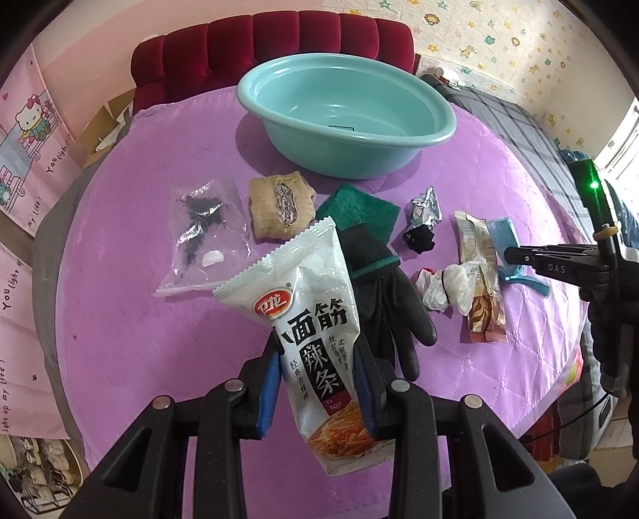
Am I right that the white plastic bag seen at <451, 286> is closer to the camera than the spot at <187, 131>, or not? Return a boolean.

true

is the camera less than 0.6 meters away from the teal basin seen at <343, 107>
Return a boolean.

true

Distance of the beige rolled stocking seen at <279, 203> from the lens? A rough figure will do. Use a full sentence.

The camera is separated from the beige rolled stocking seen at <279, 203> by 22 centimeters.

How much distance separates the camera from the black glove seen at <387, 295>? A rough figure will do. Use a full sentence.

The camera sees the black glove seen at <387, 295> at a depth of 20 centimeters.

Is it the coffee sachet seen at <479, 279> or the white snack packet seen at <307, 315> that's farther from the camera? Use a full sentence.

When the coffee sachet seen at <479, 279> and the white snack packet seen at <307, 315> are compared by camera distance, the farther is the coffee sachet.

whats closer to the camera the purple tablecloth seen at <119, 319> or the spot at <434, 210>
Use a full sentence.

Looking at the purple tablecloth seen at <119, 319> and the spot at <434, 210>, the camera sits closer to the purple tablecloth seen at <119, 319>.

